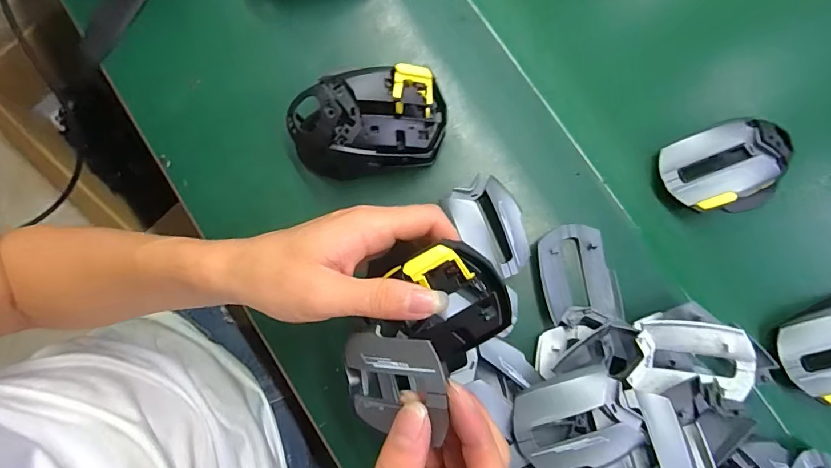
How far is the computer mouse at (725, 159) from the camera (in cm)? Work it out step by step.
Edge pixels: (665, 188), (791, 139)
True size ≈ 11.3 cm
Size in pixels = √((791 − 665)² + (188 − 139)²) = 135 px
Focal length ≈ 440 px
Distance = focal length × true size ÷ size in pixels = 440 × 11.3 ÷ 135 = 36.8 cm
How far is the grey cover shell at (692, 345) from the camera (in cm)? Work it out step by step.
Edge pixels: (629, 374), (753, 386)
True size ≈ 8.5 cm
Size in pixels = √((753 − 629)² + (386 − 374)²) = 125 px
Distance = focal length × true size ÷ size in pixels = 440 × 8.5 ÷ 125 = 29.9 cm
